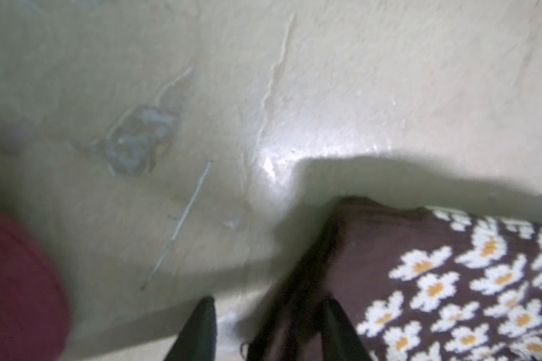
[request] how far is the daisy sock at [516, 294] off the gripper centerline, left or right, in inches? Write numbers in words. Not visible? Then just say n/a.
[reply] right by four inches
